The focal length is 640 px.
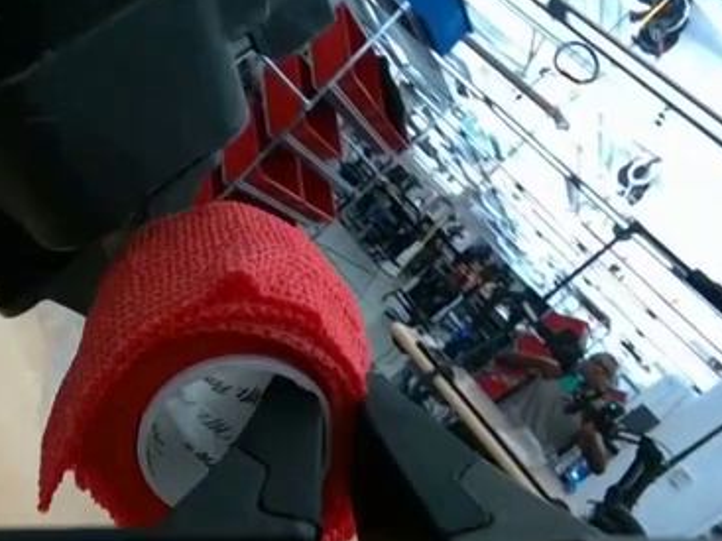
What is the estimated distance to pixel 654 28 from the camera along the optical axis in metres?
3.849

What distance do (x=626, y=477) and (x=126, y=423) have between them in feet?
9.985

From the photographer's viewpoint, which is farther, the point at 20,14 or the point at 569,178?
the point at 569,178

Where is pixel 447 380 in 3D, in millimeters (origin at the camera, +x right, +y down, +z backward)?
(323, 425, -2494)

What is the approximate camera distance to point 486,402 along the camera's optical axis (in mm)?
2791

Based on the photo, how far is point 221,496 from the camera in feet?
0.200

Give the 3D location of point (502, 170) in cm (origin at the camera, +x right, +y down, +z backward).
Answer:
(87.5, -63.1, -418.2)

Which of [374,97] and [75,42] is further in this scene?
[374,97]

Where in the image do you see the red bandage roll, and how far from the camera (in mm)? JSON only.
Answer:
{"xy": [203, 355], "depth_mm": 87}

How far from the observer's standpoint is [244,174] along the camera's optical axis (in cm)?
305.7

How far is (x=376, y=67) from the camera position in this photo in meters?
3.263

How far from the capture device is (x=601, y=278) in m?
3.693

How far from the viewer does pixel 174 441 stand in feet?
0.295

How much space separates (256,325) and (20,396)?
422mm

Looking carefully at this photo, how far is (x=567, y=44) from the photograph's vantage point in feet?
13.027

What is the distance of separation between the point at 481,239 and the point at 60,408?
13.867 ft

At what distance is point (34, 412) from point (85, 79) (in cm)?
41.2

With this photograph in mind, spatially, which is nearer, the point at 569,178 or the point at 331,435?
the point at 331,435
